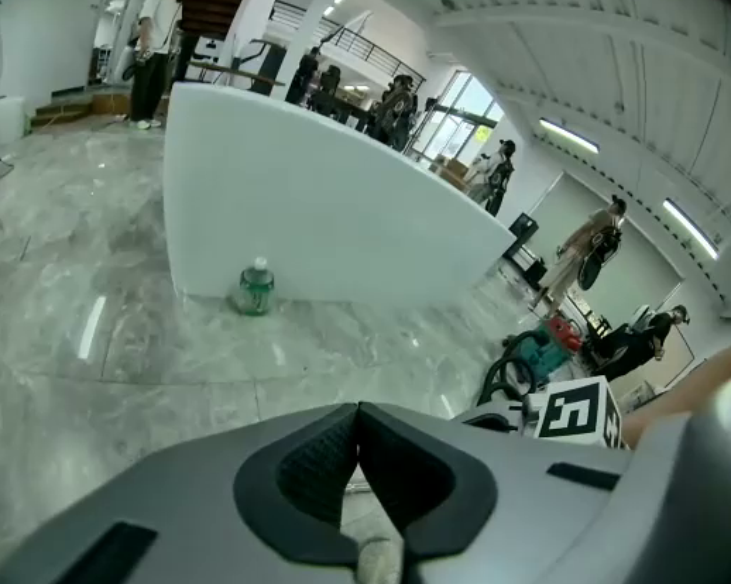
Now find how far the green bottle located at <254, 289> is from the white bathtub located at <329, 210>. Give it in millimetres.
306 millimetres
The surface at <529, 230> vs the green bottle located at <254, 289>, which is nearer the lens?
the green bottle located at <254, 289>
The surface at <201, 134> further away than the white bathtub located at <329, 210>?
no
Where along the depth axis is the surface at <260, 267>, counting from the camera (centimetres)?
54.1 centimetres
